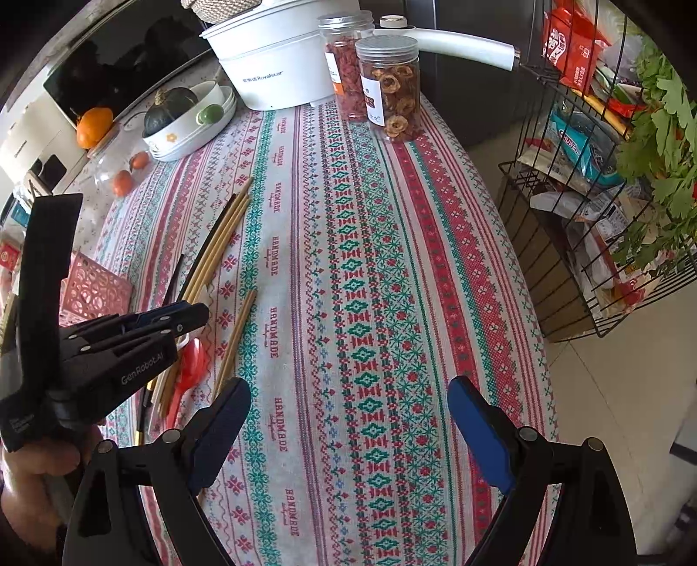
If you stretched a string from the spot at (x=413, y=220) straight to the spot at (x=361, y=192), how long would it be?
=> 5.9 cm
Calculate the distance from the spot at (x=322, y=168) to the spot at (x=280, y=178).
=> 4.7 cm
how far away is the spot at (x=322, y=168) from the camera in this shot
=> 25.4 cm
At what distance from the camera does the spot at (x=413, y=220) appear?
=> 21.4 cm
The spot at (x=176, y=309) is how far from the camera?
=> 17.1 cm
how far the spot at (x=176, y=309) from the spot at (x=285, y=490)
=> 15.6 cm
10 cm — is the spot at (x=181, y=284) closer than that to the camera?
=> no
